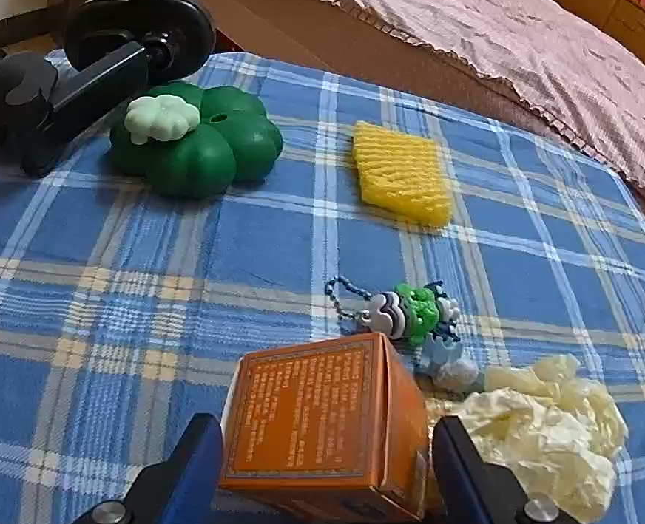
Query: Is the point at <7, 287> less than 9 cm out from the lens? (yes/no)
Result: no
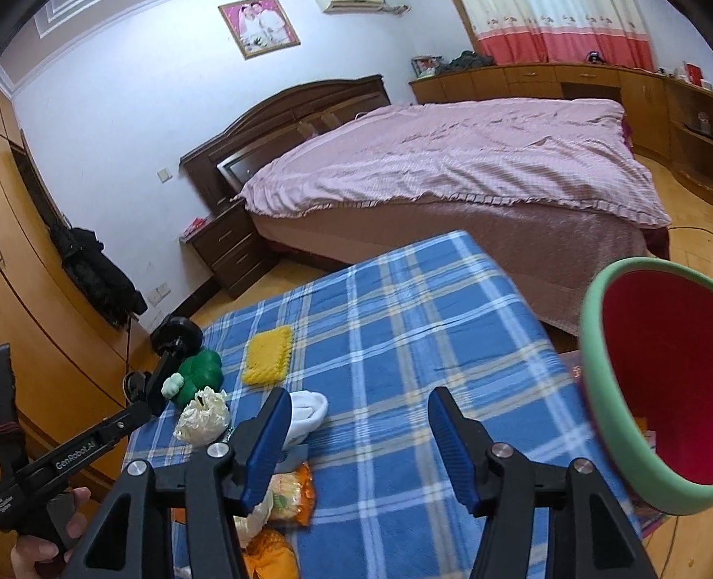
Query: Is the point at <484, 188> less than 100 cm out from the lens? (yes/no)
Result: yes
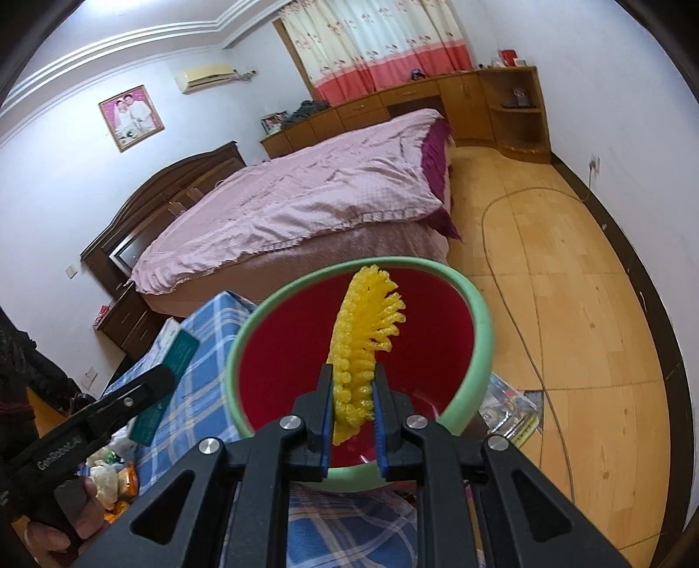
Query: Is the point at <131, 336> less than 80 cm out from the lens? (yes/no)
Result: no
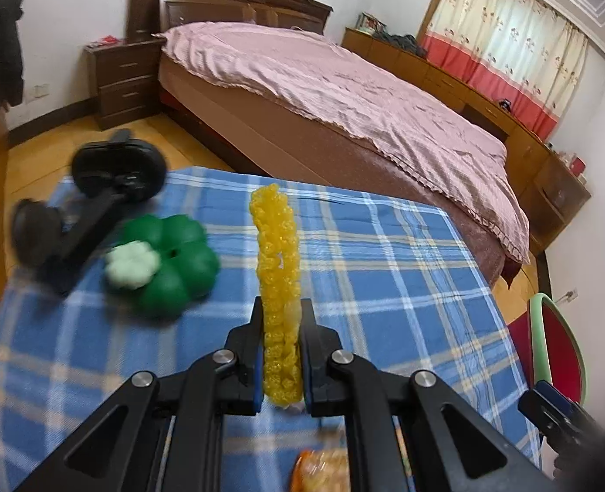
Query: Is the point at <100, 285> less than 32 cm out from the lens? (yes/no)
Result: yes
